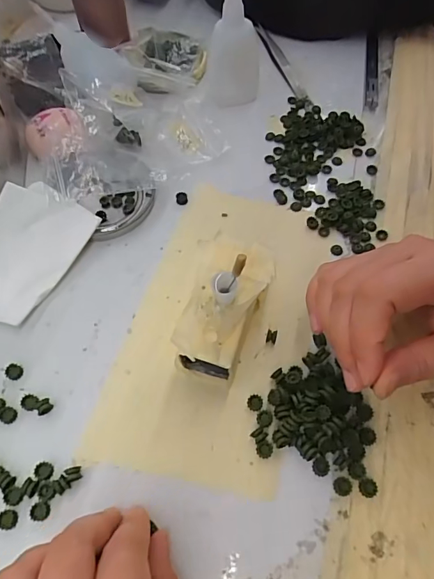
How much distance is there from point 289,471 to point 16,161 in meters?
0.293

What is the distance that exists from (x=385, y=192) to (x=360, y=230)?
0.143 feet

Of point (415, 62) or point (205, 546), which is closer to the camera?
point (205, 546)

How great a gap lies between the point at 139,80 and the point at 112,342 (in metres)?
0.221

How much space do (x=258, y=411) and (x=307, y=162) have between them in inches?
7.83

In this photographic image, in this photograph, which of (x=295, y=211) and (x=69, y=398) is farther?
(x=295, y=211)

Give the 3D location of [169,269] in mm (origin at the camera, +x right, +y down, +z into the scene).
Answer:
(-32, -14, 295)

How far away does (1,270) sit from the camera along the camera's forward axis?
0.289 m

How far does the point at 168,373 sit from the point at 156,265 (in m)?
0.078

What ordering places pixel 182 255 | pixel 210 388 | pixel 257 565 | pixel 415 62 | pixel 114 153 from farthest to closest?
pixel 415 62
pixel 114 153
pixel 182 255
pixel 210 388
pixel 257 565

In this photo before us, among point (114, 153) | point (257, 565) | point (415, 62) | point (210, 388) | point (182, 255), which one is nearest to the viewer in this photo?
point (257, 565)

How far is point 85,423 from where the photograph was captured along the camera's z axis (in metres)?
0.247

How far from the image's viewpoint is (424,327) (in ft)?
0.718

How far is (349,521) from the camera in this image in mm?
220

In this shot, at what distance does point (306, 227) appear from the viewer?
0.306 meters

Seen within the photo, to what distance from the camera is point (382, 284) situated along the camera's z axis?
18.9 centimetres

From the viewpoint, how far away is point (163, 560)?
7.95 inches

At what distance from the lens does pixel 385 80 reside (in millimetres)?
383

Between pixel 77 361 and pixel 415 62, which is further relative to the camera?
pixel 415 62

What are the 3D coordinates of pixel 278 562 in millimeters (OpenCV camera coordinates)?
(30, 131, 214)

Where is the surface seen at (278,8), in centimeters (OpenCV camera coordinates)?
(5.7, -26.1, 38.6)

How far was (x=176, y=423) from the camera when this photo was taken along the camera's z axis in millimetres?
245

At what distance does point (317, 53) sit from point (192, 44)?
0.124 metres
